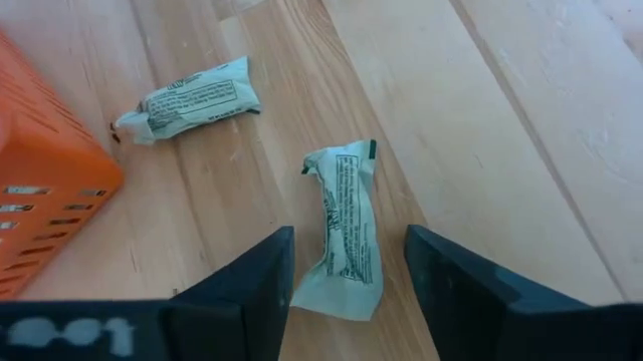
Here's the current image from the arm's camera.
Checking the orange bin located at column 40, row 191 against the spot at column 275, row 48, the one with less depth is the orange bin located at column 40, row 191.
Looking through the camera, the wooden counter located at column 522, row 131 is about 0.11 metres away.
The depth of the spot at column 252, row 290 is 0.06 metres.
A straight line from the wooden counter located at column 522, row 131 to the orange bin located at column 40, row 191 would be 0.15 metres long.
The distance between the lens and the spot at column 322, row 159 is 0.11 metres.
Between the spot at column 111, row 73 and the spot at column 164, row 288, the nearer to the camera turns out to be the spot at column 164, row 288.
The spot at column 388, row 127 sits 0.12 metres from the camera.
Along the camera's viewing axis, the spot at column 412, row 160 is 0.12 metres out.
